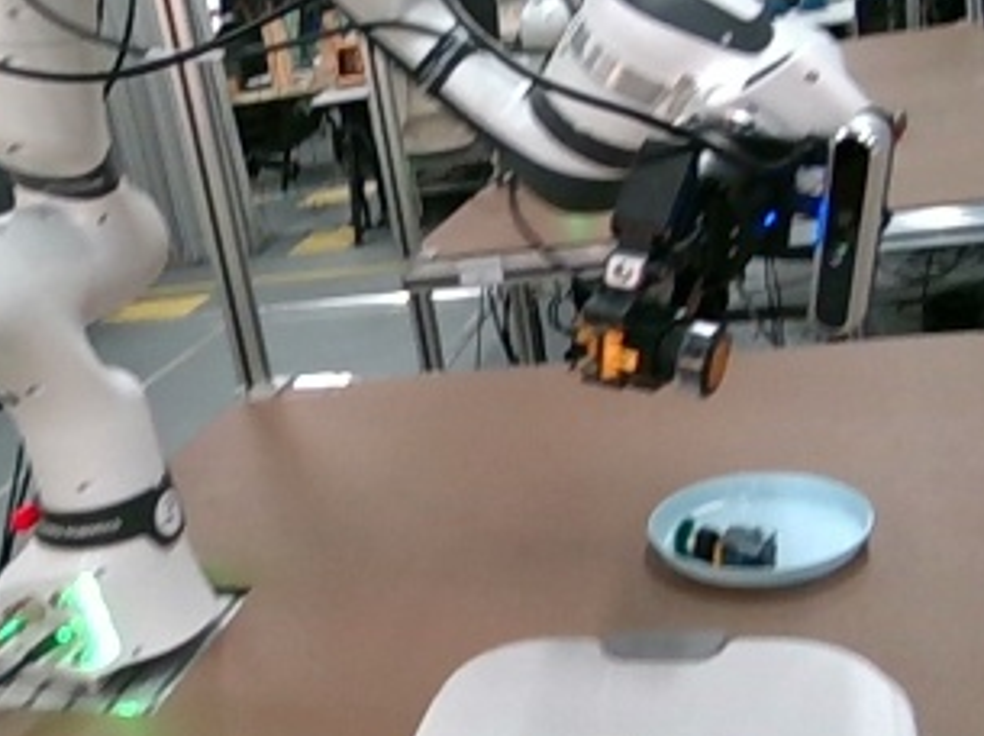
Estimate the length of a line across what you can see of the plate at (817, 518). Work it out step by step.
True size ≈ 17.8 cm
Edges: (650, 531), (869, 531)
Size in pixels = 869 − 650 = 219 px
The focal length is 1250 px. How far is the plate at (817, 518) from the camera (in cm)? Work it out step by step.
Distance = focal length × true size ÷ size in pixels = 1250 × 17.8 ÷ 219 = 101.6 cm
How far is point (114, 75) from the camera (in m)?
0.942
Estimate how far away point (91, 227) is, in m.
1.010
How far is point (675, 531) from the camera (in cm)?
109.3
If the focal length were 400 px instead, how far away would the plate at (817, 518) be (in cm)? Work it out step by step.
Distance = focal length × true size ÷ size in pixels = 400 × 17.8 ÷ 219 = 32.5 cm
